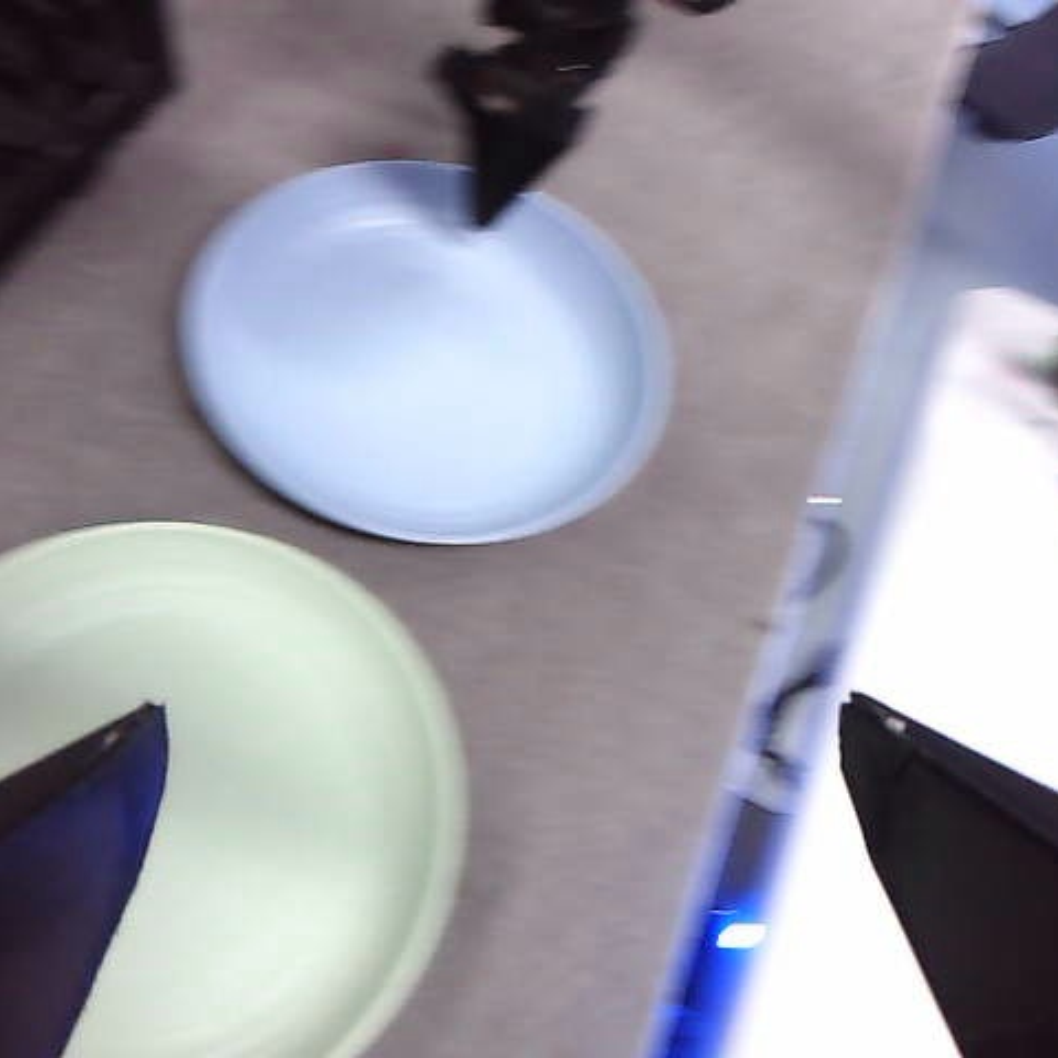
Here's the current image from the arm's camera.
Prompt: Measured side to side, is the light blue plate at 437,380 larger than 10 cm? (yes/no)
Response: Yes.

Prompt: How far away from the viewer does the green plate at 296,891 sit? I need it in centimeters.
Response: 33.9 cm.

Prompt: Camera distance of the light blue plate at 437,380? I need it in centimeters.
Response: 44.4 cm.

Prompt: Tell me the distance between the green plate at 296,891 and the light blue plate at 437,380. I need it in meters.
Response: 0.220 m.

